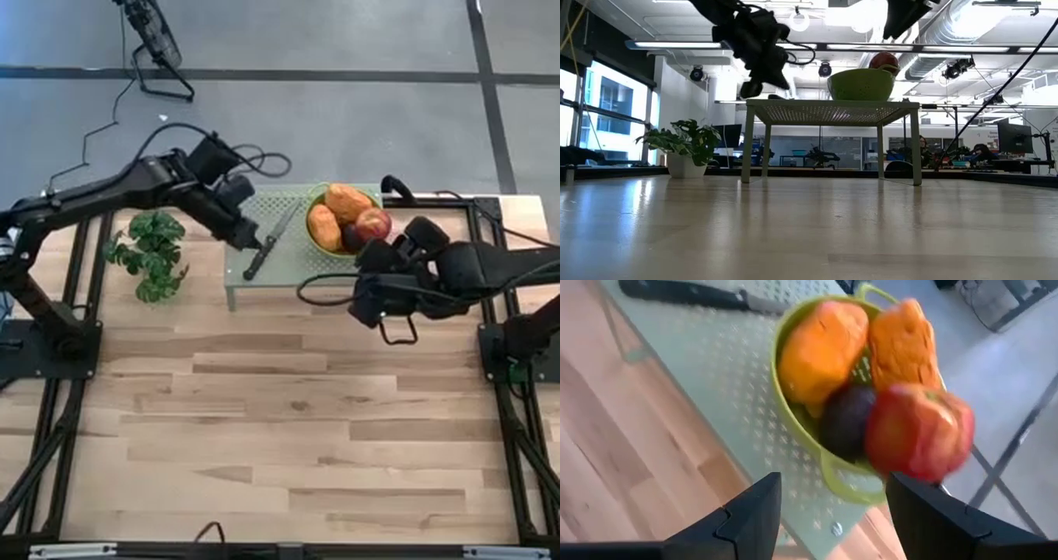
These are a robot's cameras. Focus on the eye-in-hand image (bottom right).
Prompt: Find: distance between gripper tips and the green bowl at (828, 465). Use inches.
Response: 2.3 in

